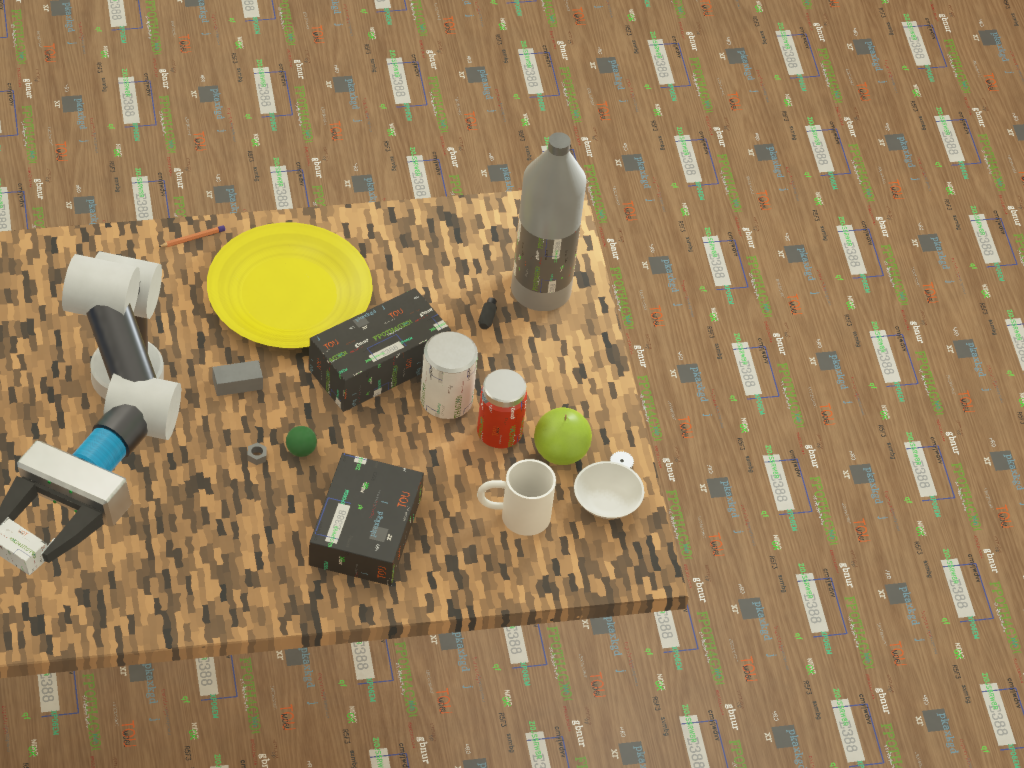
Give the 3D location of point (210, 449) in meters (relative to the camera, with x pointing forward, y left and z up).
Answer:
(4.397, 0.414, -0.090)

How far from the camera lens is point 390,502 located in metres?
4.297

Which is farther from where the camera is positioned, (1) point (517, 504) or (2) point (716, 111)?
(2) point (716, 111)

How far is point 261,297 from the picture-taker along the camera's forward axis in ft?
14.996

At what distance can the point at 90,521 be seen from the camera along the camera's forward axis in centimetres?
400.2

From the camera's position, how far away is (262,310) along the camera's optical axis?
455.6cm

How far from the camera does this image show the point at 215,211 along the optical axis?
5626 millimetres

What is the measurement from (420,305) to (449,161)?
1.280m

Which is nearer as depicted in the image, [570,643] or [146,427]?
[146,427]

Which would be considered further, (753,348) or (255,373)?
(753,348)

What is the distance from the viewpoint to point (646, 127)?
19.135ft

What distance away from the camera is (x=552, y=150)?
438.4 cm

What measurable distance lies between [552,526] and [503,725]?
726 millimetres

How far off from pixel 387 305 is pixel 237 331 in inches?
8.46

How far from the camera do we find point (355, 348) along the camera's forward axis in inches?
174.73

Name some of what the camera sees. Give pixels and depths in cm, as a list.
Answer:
- jar [502,408]: 436.5 cm
- can [448,375]: 438.2 cm

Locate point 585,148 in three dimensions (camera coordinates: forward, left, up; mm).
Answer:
(5788, -133, 426)

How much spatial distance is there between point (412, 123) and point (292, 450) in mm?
1530
